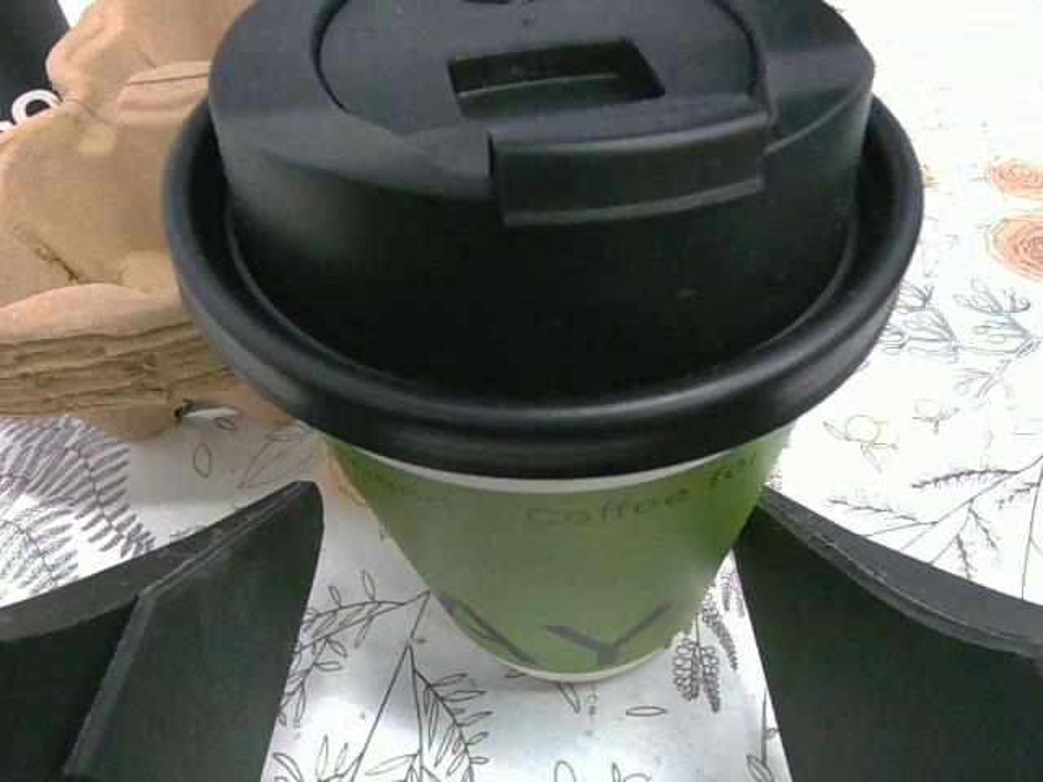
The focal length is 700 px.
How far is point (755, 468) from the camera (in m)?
0.086
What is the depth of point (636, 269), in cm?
6.0
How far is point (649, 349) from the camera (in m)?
0.065
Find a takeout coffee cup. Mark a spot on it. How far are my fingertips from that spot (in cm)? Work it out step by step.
Where the fingertips would meet: at (527, 487), depth ≈ 14.9 cm
Takeout coffee cup: at (541, 215), depth ≈ 5.7 cm
Ahead = object depth − fingertip depth = 5.7 − 14.9 = -9.2 cm
Right of the fingertips ≈ 0.2 cm
Down from the fingertips ≈ -3.4 cm
Total distance = √(ahead² + right² + down²) = √((-9.2)² + 0.2² + (-3.4)²) = 9.8 cm
